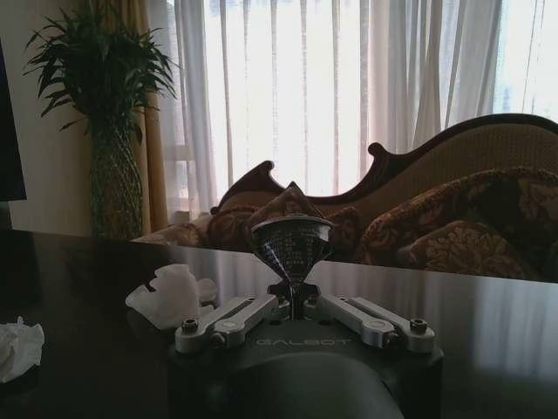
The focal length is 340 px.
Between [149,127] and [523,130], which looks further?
[149,127]

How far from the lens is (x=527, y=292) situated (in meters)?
0.347

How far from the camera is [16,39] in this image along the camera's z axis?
85.18 inches

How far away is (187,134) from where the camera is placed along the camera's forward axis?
2.600m

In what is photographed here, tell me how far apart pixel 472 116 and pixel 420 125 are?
10.70 inches

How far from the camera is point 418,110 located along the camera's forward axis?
2.009m

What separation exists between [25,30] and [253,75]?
1.511 metres

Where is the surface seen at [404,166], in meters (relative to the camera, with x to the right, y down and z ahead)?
(0.583, -0.205, 1.537)

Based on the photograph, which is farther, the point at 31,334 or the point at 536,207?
the point at 536,207

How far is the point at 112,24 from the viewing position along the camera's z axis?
7.945ft

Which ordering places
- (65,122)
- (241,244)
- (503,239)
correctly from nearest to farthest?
(503,239)
(241,244)
(65,122)

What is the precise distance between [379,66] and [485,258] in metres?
1.415

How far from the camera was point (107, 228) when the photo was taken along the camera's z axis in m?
2.048

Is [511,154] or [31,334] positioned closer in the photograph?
[31,334]

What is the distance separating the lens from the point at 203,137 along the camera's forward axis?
8.276ft

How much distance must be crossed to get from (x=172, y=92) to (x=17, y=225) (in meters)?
1.342

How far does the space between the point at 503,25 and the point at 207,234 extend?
1910mm

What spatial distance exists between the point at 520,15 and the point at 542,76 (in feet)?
1.119

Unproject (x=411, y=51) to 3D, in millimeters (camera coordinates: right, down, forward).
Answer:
(793, -932, 1973)

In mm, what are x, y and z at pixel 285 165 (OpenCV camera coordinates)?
(67, -319, 2354)

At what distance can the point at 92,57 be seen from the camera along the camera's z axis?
168.9cm

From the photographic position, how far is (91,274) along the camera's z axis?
426 millimetres

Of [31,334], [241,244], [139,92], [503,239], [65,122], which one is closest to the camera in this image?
[31,334]
